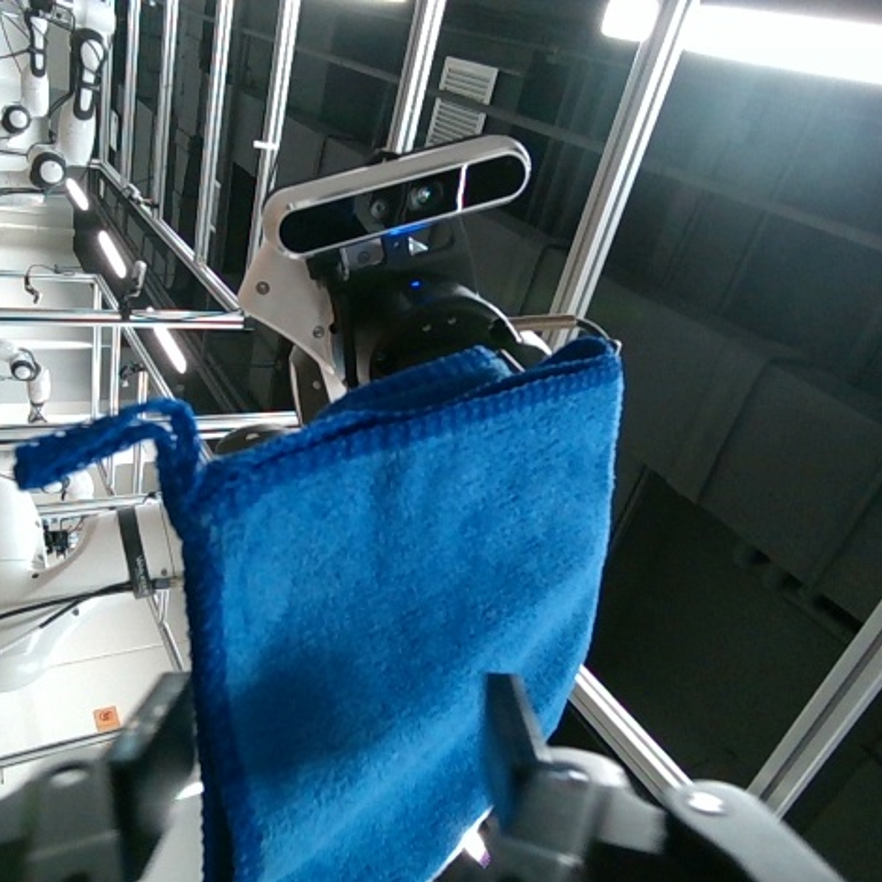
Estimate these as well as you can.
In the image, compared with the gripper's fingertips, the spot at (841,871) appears lower.
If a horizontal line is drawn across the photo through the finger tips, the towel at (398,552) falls above it.
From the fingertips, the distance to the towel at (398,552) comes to 4.6 cm.
